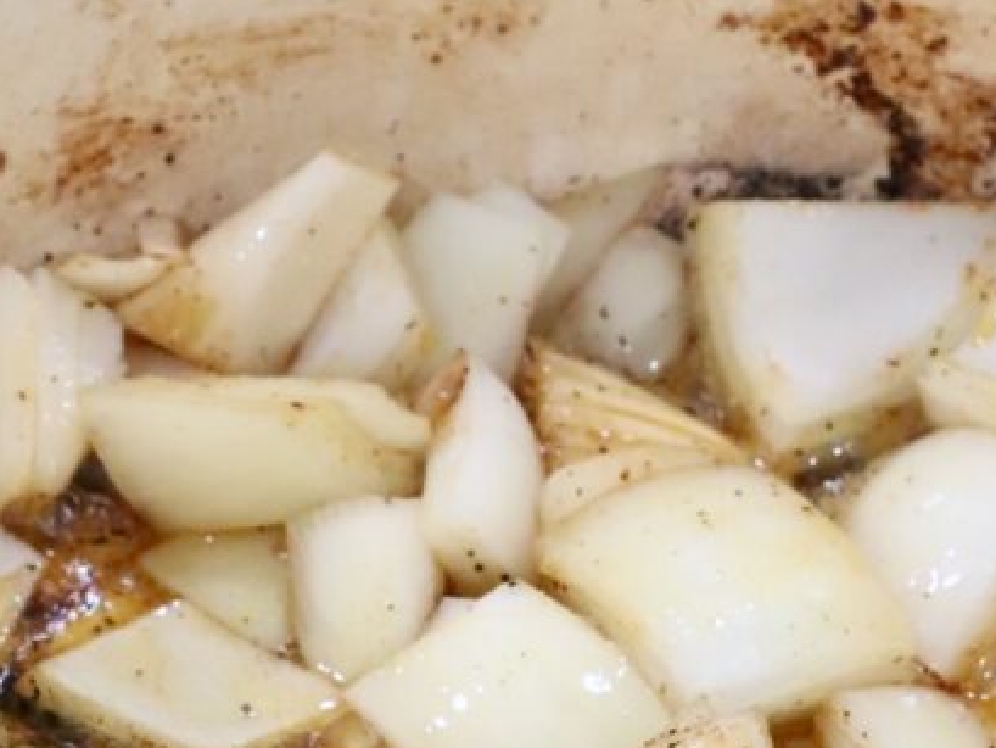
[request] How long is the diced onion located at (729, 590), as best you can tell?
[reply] ~1.3 inches
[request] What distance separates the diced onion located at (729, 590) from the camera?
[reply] ~13.5 inches
